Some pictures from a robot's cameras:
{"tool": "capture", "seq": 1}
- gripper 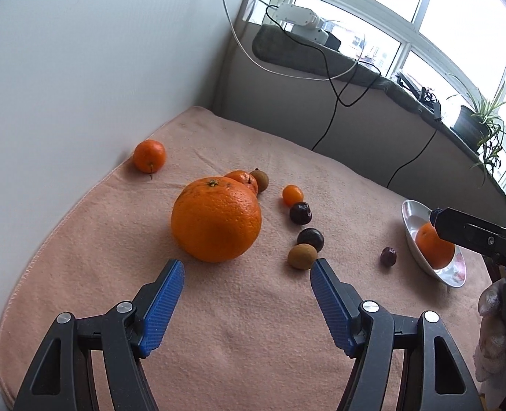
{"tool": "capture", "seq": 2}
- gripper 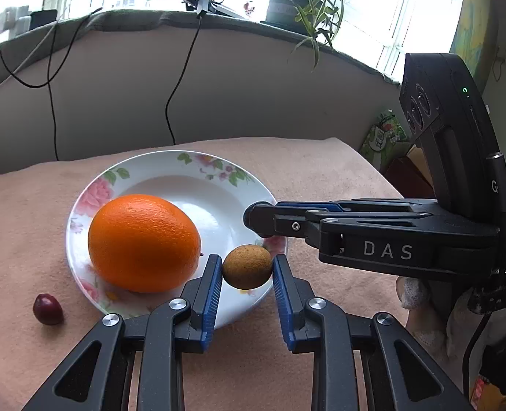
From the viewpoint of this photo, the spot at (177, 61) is 32 cm away.
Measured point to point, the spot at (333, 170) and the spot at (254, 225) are 23 cm apart.
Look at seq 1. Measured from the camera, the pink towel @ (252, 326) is 15 cm away.
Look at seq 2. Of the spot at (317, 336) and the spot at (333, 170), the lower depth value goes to the spot at (317, 336).
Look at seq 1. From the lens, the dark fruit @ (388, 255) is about 24 cm away.
